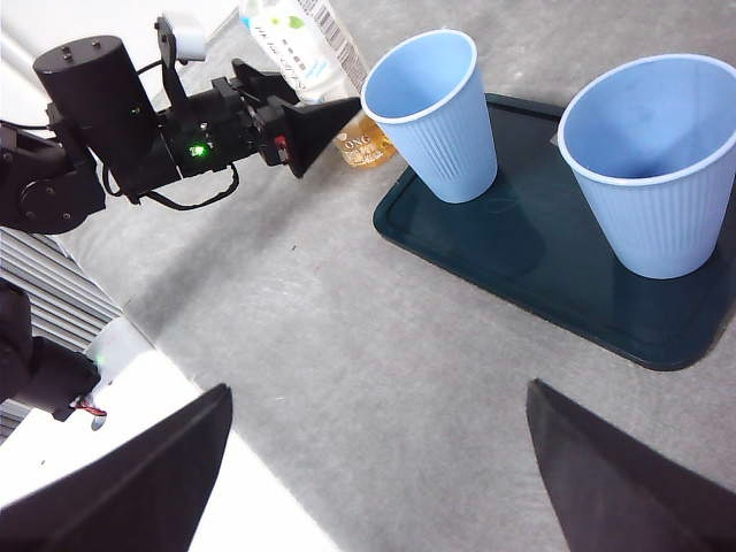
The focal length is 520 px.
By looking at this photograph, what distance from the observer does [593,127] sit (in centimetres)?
28.7

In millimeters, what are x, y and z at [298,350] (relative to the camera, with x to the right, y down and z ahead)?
(-64, 61, 419)

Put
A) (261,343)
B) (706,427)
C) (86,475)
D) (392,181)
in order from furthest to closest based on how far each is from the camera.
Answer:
(392,181) → (261,343) → (706,427) → (86,475)

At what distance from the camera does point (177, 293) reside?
530mm

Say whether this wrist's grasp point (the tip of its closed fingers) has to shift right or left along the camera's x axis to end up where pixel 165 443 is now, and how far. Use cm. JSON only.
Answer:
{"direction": "left", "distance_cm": 3.9}

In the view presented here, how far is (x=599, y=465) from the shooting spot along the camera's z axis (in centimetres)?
8.8

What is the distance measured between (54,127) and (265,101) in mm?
153

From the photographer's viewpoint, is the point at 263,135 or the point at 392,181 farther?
the point at 392,181

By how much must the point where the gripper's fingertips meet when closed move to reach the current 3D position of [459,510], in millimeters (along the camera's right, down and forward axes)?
(47, 107, 179)

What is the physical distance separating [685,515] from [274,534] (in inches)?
13.01

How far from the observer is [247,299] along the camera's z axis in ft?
1.569

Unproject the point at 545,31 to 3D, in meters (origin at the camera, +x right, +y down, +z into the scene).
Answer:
(0.154, -0.223, 0.477)

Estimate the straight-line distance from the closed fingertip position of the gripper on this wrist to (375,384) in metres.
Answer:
0.252

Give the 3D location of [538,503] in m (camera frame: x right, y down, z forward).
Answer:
(0.089, 0.126, 0.286)

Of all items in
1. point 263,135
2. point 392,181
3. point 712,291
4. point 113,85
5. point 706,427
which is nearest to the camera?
point 706,427

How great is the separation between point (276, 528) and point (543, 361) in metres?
0.208

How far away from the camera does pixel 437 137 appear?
0.345 m

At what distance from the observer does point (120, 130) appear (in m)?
0.367

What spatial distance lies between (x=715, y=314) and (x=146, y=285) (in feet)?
1.692

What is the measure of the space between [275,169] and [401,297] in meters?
0.249

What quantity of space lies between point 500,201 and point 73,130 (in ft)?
1.018

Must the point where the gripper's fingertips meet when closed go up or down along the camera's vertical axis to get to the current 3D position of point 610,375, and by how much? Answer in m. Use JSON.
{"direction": "down", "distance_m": 0.029}

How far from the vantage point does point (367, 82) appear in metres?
0.368

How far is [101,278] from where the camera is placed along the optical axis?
61.1cm

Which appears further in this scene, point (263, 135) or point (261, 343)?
point (261, 343)

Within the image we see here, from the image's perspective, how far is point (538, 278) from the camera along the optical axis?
35.0cm

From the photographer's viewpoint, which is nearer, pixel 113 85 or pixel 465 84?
pixel 465 84
